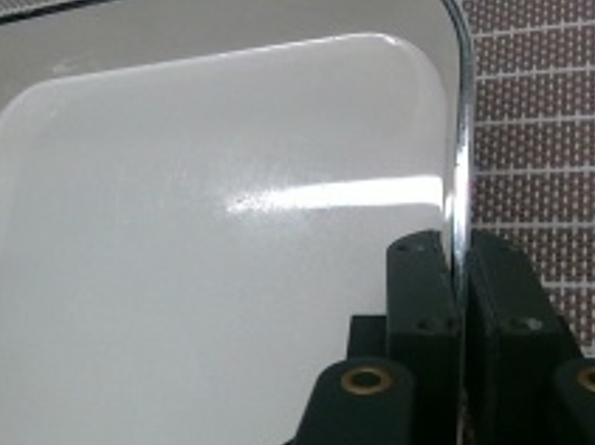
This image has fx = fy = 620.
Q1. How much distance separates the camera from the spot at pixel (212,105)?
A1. 6.6 inches

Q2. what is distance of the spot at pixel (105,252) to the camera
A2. 6.7 inches

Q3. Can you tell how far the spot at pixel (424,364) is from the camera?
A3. 2.8 inches

